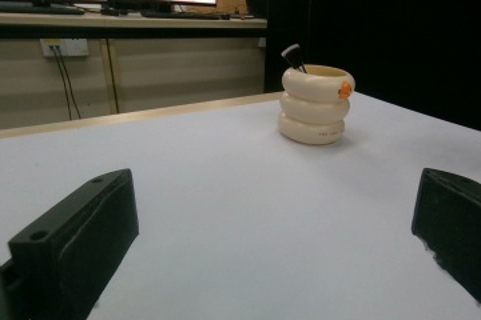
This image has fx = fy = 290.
Judging by the image, how wide do you think the holder is? 3.8 in
